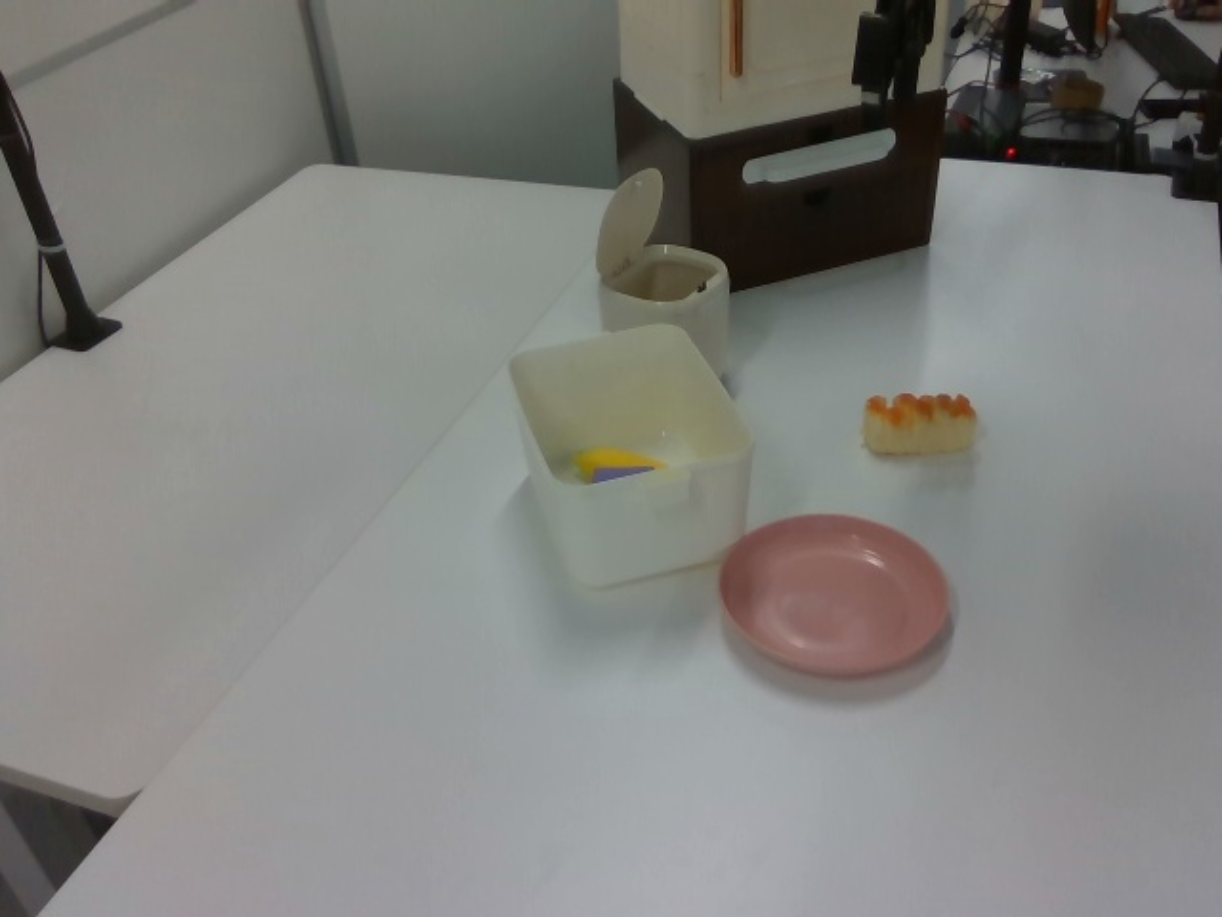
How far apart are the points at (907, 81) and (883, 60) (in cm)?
12.4
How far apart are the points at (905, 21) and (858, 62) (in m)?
0.062
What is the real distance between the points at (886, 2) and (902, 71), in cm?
11.7
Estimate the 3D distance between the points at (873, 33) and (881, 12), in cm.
3.3
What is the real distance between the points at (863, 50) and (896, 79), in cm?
12.9
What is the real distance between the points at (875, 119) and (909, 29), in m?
0.080
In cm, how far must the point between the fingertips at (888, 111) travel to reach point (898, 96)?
4.3
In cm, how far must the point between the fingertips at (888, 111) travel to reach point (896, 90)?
4.4
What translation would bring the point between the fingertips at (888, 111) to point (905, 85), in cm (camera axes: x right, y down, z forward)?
2.2, -3.2, 2.2
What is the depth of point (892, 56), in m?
1.029
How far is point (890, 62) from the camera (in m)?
1.029
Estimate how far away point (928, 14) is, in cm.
109.0
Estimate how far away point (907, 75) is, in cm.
111.5
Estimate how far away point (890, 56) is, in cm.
103.0
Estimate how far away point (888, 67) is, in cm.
102.9
